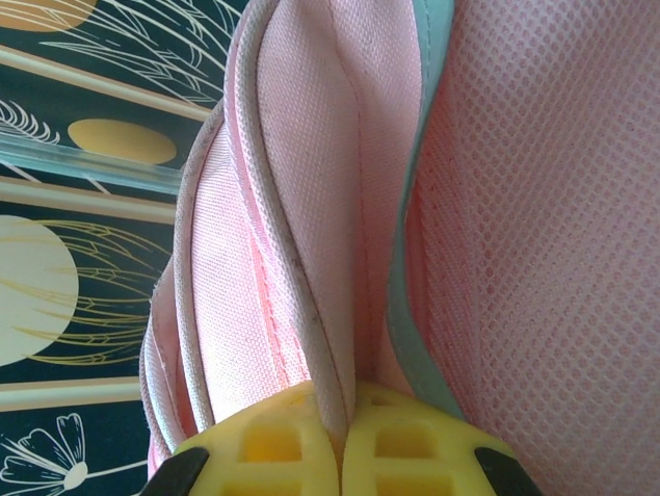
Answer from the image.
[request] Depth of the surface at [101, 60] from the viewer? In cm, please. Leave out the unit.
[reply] 53
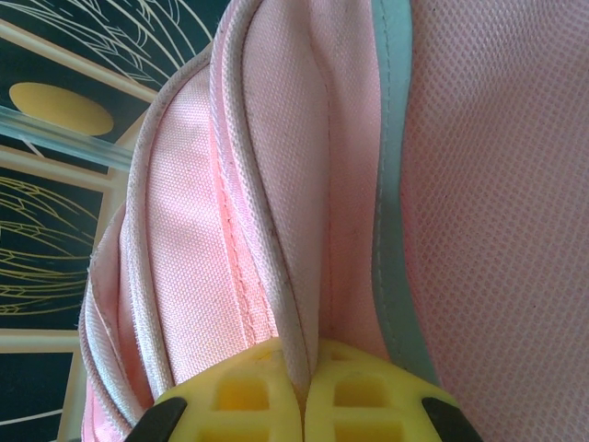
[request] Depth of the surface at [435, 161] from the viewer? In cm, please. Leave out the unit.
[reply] 9
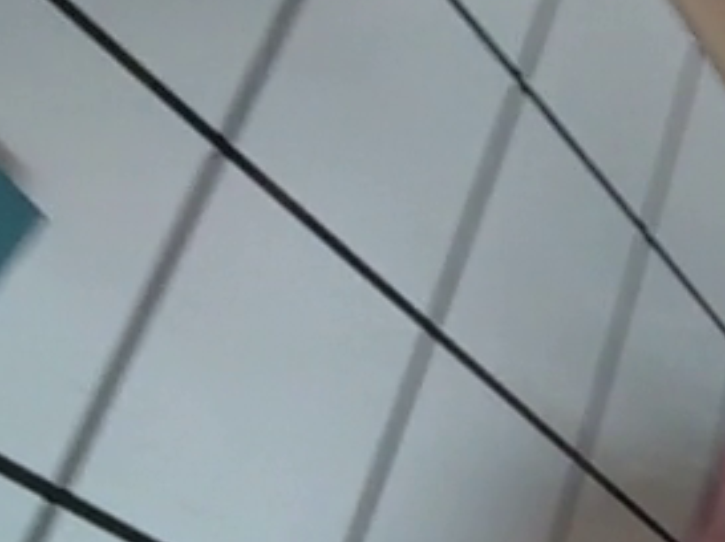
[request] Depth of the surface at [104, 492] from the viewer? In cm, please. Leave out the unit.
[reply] 25
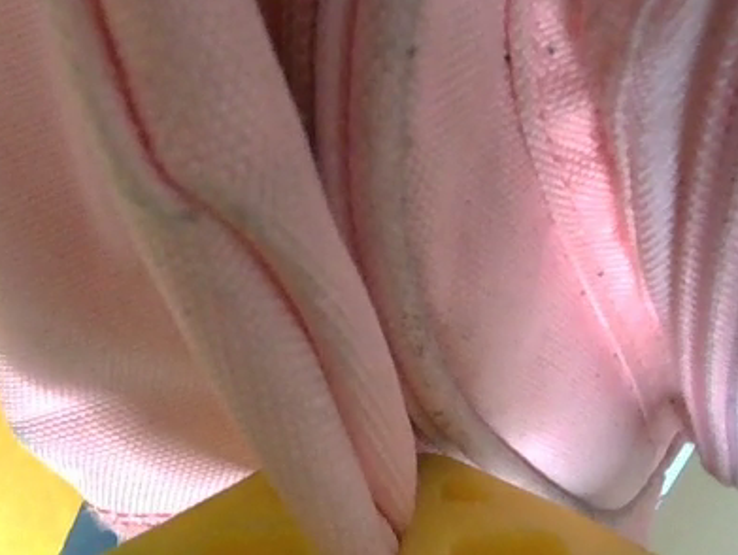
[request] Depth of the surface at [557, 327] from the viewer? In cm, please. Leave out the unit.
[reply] 10
